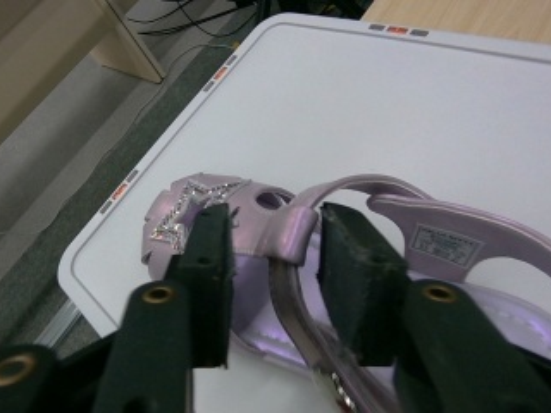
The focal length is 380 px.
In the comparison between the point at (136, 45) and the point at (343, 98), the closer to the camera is the point at (343, 98).
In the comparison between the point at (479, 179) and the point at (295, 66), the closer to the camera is the point at (479, 179).
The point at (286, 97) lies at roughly 9.7 inches from the camera.
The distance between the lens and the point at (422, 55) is 8.9 inches.
